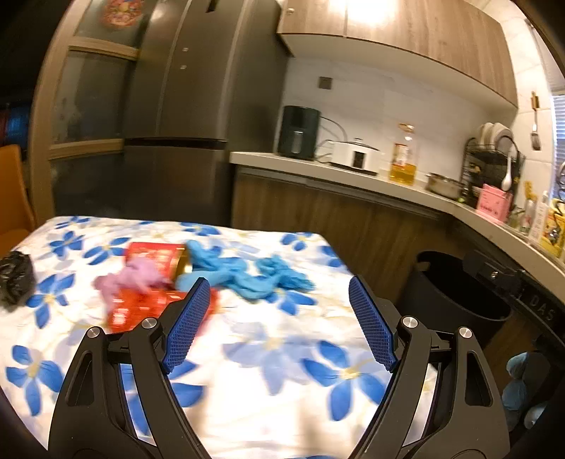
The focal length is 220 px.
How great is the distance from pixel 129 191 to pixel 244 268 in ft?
3.532

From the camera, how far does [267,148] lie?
1.247 metres

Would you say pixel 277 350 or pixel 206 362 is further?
pixel 277 350

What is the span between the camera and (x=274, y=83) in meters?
1.083

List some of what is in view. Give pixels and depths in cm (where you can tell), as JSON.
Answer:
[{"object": "pink scrap", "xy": [134, 278], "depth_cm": 14.9}, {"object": "flower-print tabletop", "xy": [282, 381], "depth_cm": 16.4}, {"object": "black bin", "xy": [455, 296]}, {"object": "red wrapper", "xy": [141, 307], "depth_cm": 13.3}, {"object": "red can", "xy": [155, 259]}, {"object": "black crumpled bag", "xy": [15, 278]}]

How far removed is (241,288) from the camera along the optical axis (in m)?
0.271

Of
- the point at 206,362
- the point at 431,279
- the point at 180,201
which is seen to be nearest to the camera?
the point at 206,362

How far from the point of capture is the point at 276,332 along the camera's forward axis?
0.220m

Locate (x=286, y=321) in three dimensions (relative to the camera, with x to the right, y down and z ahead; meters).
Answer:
(0.008, 0.116, 0.241)

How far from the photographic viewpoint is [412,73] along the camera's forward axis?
90.1 centimetres

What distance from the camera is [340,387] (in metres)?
0.162

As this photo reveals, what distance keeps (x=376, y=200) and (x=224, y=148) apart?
64.5 centimetres

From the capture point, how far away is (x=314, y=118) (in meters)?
1.081

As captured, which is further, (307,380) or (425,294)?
(425,294)

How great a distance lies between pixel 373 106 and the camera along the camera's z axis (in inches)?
44.02

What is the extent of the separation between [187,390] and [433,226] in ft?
3.096

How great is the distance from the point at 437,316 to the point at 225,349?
0.262 meters

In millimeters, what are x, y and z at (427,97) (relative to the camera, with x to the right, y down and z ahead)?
(961, -834, 973)
